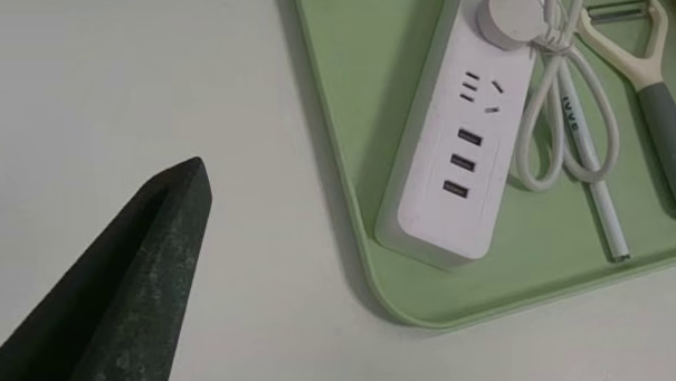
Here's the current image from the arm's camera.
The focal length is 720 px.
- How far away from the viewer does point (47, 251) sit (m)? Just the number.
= 0.307
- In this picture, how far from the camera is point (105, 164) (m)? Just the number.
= 0.323
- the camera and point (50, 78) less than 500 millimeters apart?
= yes
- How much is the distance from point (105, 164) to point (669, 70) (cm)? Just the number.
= 33.3
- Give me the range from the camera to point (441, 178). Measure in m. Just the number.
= 0.331
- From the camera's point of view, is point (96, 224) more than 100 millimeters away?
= yes
